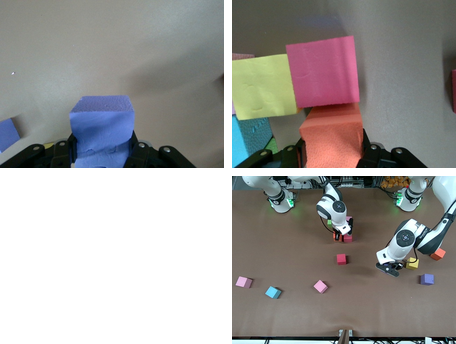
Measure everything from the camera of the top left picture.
The z-distance from the camera to the purple block at (102, 122) is 12.6 centimetres.
Given the spot at (8, 150) and the spot at (212, 13), the farther one from the lens is the spot at (8, 150).
Along the camera's viewing axis, the spot at (155, 68) is 30.8 centimetres out.
From the camera's viewpoint, the closer of the spot at (13, 119) and the spot at (194, 43) is the spot at (194, 43).
Looking through the camera, the spot at (71, 94) is about 33.0 centimetres away.
The spot at (144, 124) is at a depth of 33.2 centimetres.
The distance separating the purple block at (102, 122) and the spot at (13, 119) is roughly 34.2 centimetres.
